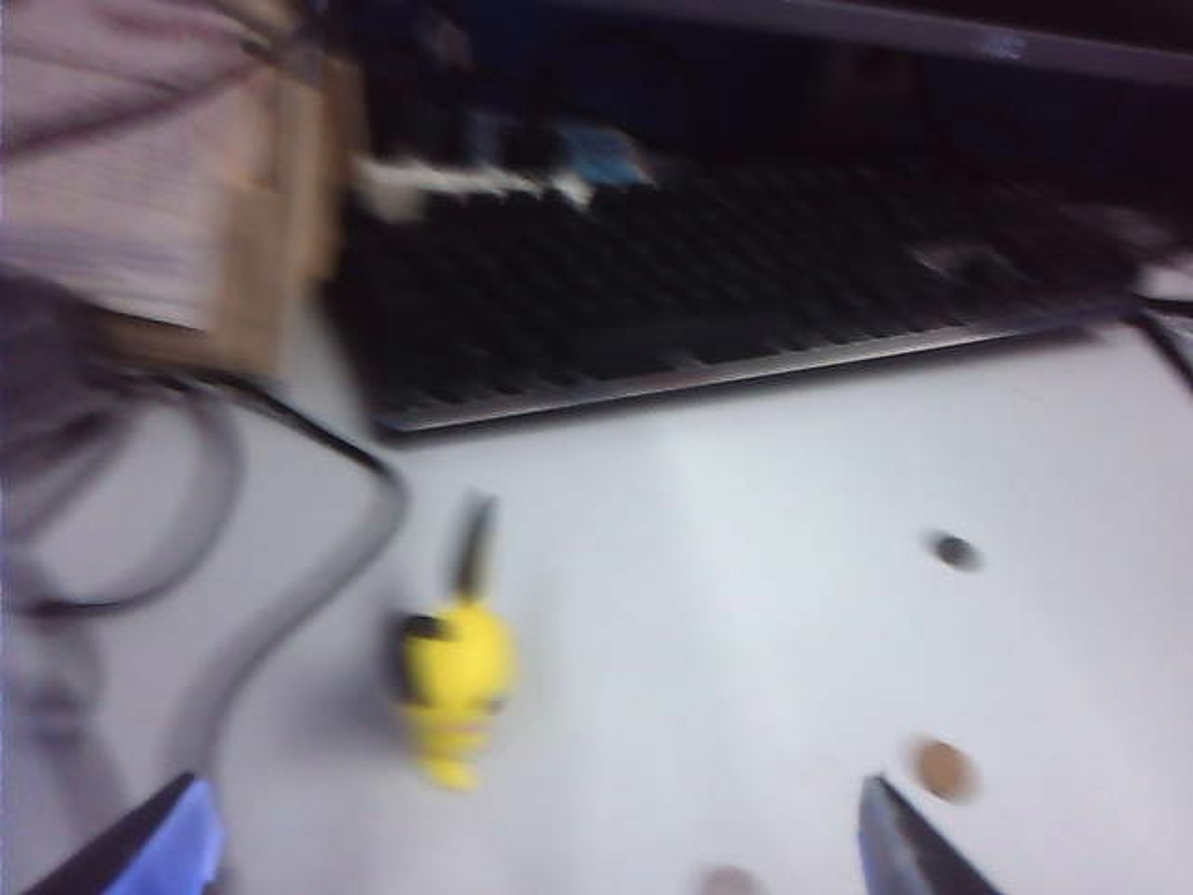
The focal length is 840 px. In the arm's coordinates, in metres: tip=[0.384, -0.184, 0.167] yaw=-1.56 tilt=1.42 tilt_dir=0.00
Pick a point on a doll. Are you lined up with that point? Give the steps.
Doll: pixel (453, 688)
Where the gripper would land, going straight down: below the image
Offset right in the image ≈ -0.019 m
Offset up in the image ≈ 0.079 m
Image right, in the arm's axes = (cos(yaw), sin(yaw)) = (cos(-1.56), sin(-1.56)) = (0.011, -1.000)
Image up, in the arm's axes = (-sin(yaw), cos(yaw)) = (1.000, 0.011)
Move = offset right · image right + offset up · image up = -0.019 · (0.011, -1.000) + 0.079 · (1.000, 0.011) = (0.079, 0.020) m
Target = tip + move = (0.384, -0.184) + (0.079, 0.020) = (0.463, -0.164) m
Length of the move = √(0.079² + 0.020²) = 0.081 m
Lined up (within 0.02 m)? 0.081 ≥ 0.02, so no
